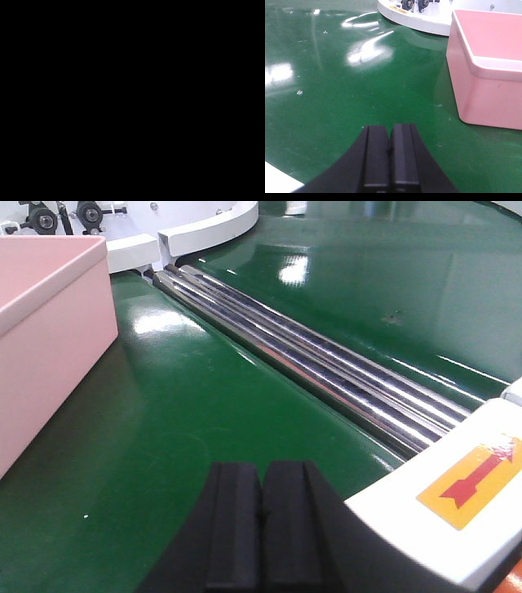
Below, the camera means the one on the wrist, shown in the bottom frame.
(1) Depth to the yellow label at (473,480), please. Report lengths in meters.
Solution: 0.231 m.
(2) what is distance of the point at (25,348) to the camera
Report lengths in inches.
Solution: 11.3 in.
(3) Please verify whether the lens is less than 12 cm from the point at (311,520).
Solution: Yes.
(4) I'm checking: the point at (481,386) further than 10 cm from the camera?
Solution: Yes.
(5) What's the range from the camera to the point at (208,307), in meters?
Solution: 0.509 m.
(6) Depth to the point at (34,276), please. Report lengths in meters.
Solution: 0.415 m.
